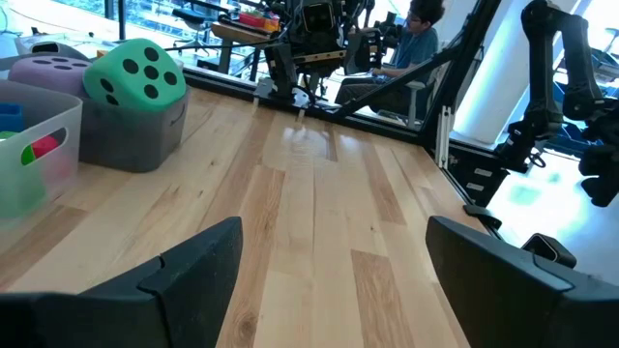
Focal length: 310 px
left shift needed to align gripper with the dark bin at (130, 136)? yes
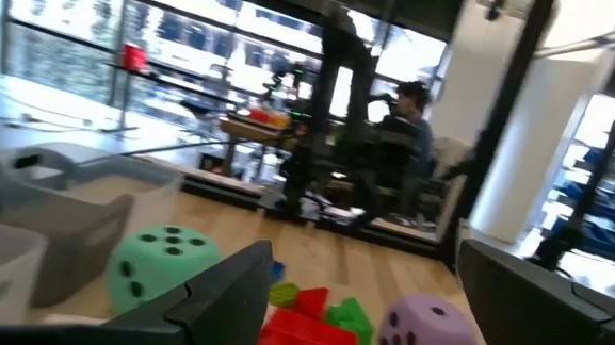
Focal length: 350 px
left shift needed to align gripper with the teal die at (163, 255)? yes
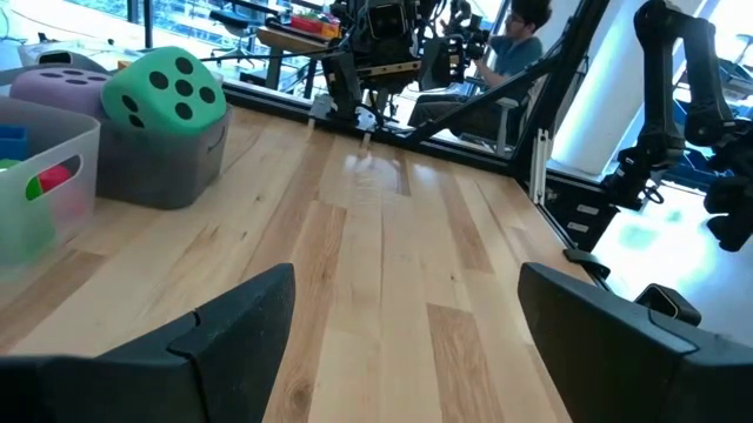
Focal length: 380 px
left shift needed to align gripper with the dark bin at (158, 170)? yes
